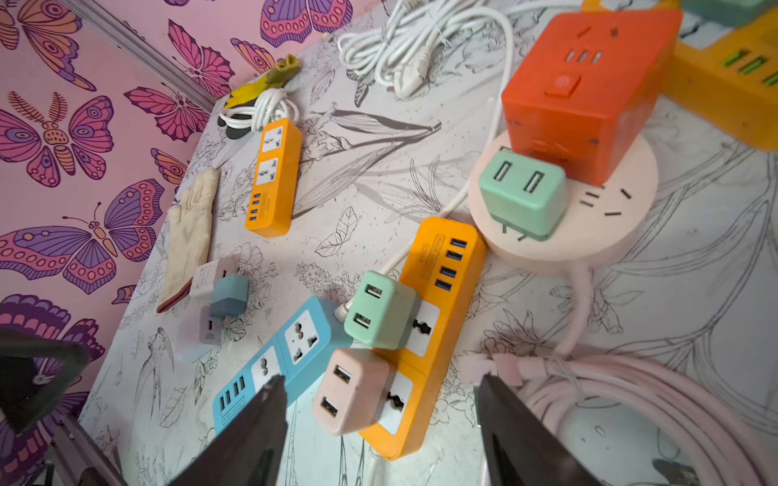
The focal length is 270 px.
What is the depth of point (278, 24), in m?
0.549
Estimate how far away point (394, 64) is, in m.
0.344
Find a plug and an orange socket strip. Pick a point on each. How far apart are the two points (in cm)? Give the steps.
Plug: at (385, 304), depth ≈ 16.7 cm
Orange socket strip: at (271, 201), depth ≈ 35.3 cm
Offset in the image plane ≈ 16.7 cm
Depth offset = 35.3 - 16.7 = 18.6 cm
Distance = sqrt(offset in the image plane^2 + depth offset^2) = sqrt(16.7^2 + 18.6^2) = 25.0 cm
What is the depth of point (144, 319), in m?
0.503
